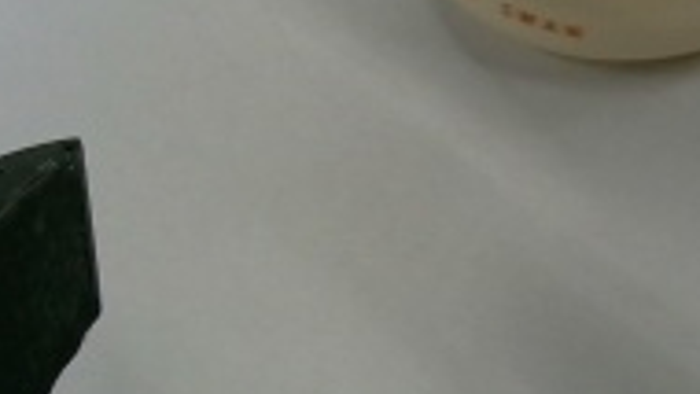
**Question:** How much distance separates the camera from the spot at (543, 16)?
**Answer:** 15.9 cm

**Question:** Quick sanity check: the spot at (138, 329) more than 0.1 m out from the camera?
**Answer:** yes

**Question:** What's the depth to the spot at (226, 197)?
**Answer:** 18.1 cm

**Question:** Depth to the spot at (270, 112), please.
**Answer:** 18.8 cm

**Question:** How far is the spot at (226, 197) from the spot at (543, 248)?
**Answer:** 7.0 cm

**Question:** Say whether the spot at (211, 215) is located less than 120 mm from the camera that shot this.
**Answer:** no

